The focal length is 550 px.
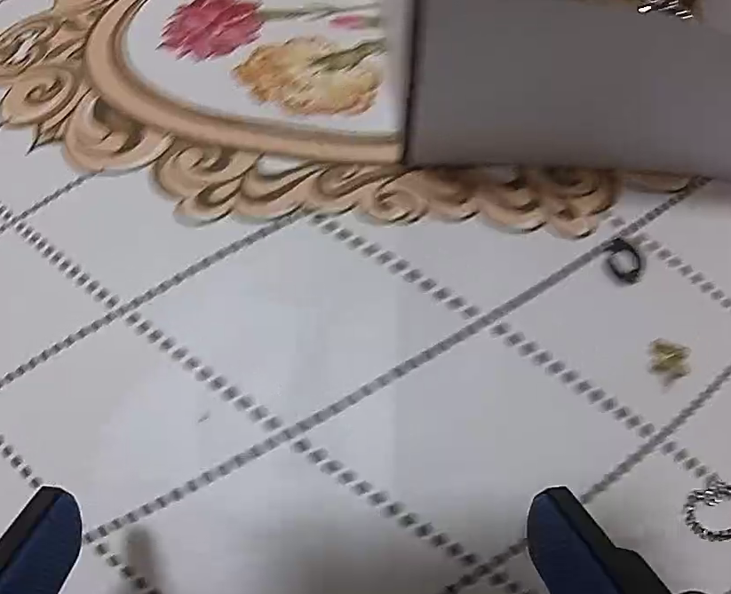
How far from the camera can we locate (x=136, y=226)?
0.534ft

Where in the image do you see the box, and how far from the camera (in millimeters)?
[607,102], 144 millimeters

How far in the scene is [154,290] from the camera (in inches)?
6.05

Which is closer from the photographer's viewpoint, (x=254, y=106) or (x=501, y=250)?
(x=501, y=250)

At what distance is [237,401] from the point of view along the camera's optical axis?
0.141m

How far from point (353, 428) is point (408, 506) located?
2.5cm

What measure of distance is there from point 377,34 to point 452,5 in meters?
0.094

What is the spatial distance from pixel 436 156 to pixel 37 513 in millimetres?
146

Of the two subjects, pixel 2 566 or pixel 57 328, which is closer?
pixel 2 566

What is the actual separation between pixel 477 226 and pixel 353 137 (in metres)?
0.051

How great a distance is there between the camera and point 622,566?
0.258ft

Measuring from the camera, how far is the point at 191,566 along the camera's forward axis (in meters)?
0.123

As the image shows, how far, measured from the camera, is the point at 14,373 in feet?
0.466

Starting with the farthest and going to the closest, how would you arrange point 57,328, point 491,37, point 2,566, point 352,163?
point 352,163 → point 57,328 → point 491,37 → point 2,566

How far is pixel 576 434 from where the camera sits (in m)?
0.139

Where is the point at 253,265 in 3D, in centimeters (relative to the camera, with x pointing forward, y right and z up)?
(15.7, -3.3, 0.9)

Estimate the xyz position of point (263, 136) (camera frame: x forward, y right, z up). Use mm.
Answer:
(177, -34, 55)

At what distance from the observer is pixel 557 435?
0.139 meters
